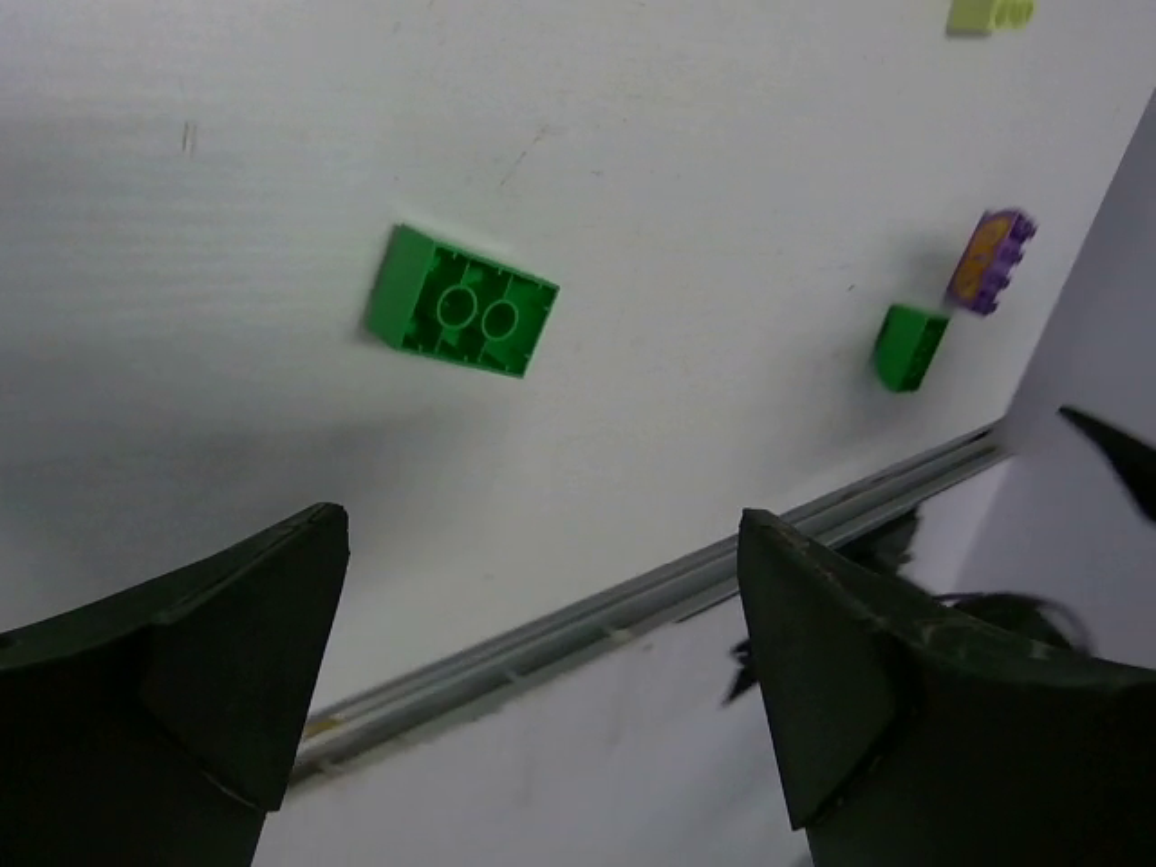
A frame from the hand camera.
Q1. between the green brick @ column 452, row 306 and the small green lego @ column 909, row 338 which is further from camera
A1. The small green lego

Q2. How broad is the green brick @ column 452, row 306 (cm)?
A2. Around 3cm

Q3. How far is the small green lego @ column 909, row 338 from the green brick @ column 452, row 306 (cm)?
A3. Around 30cm

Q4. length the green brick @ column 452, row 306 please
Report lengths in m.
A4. Around 0.05m

